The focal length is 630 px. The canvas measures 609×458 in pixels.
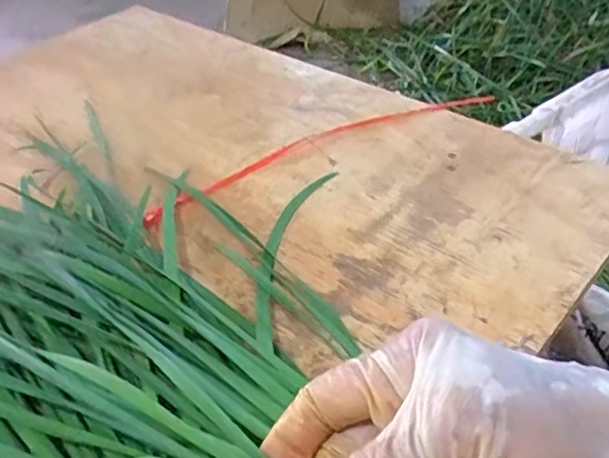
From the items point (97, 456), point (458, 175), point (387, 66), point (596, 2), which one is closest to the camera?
point (97, 456)

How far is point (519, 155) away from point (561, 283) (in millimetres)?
136

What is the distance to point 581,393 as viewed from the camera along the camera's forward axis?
17.8cm

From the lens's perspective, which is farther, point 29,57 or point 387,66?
point 387,66

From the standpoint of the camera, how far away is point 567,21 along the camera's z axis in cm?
146.0

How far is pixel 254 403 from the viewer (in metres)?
0.295

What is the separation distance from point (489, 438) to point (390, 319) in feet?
0.661

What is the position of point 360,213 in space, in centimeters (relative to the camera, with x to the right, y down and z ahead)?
(3.9, -1.1, 44.9)

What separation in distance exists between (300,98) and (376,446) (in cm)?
43.2

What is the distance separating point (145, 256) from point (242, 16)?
150.6 cm

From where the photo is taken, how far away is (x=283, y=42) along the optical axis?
169.4 cm

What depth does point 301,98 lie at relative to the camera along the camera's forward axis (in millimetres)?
575

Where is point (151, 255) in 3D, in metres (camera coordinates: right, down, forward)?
(-0.095, 0.016, 0.394)

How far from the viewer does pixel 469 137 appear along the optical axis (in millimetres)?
518

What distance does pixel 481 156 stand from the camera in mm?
498

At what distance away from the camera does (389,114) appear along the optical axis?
0.544 m

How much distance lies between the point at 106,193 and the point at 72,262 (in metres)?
0.099

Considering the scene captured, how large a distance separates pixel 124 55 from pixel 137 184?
9.18 inches

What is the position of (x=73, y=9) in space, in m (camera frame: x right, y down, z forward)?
(-0.749, -0.711, 2.058)

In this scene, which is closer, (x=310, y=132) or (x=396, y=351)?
(x=396, y=351)

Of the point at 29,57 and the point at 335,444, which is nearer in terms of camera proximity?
the point at 335,444

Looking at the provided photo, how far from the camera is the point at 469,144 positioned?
51.0 centimetres

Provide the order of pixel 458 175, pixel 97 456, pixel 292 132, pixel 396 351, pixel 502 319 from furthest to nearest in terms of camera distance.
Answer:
pixel 292 132, pixel 458 175, pixel 502 319, pixel 97 456, pixel 396 351
